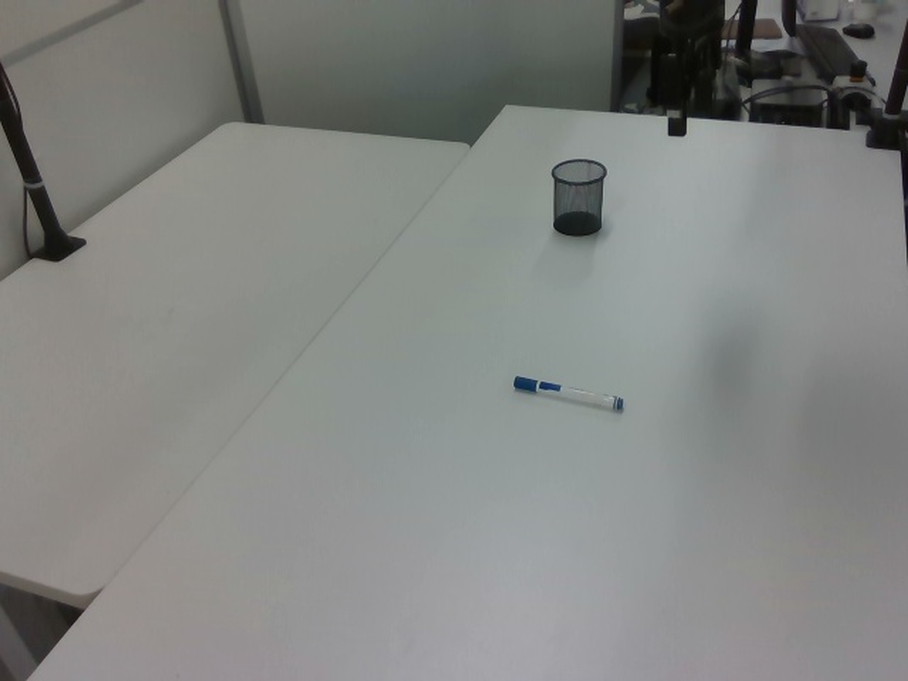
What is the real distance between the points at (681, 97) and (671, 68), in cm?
3.7
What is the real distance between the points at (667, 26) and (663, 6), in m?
0.02
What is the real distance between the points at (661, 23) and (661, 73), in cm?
6.4
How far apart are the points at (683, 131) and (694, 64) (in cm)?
7.8
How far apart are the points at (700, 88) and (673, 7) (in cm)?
14.4
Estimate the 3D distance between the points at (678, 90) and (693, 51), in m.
0.06
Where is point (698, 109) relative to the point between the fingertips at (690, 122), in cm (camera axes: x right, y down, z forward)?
1.9, -2.4, 3.0
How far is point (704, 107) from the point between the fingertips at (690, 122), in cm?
4.4
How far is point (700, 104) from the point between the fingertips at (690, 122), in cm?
4.4
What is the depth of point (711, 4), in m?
0.98
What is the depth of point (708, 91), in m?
1.10
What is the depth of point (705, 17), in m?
0.99
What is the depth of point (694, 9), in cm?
98.4
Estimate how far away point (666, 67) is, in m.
1.00
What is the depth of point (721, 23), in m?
1.00
